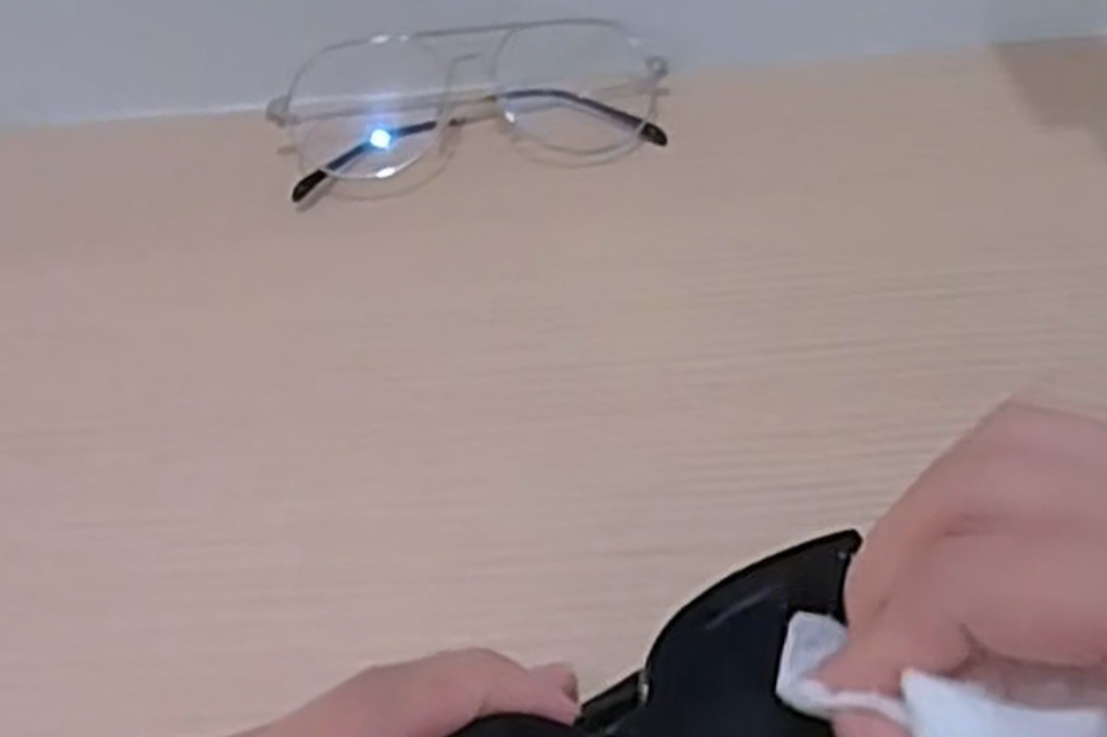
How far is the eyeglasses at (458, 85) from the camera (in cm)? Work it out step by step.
Edges: (270, 121), (669, 65)
True size ≈ 13.7 cm
Size in pixels = √((669 - 270)² + (121 - 65)²) = 403 px
Focal length ≈ 1210 px
Depth = focal length · true size / size in pixels = 1210 · 13.7 / 403 = 41.1 cm
